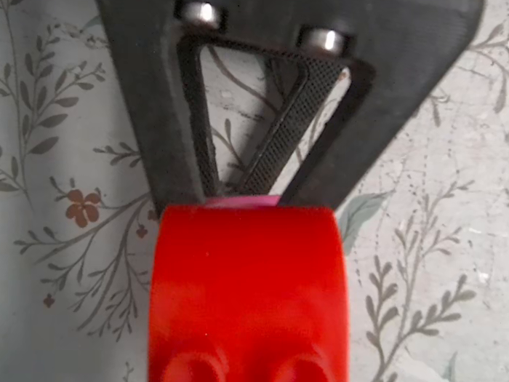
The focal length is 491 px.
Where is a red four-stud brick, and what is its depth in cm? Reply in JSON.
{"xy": [245, 372], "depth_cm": 7.6}
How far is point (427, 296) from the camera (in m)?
0.171
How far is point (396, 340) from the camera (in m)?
0.170
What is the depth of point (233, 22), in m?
0.102
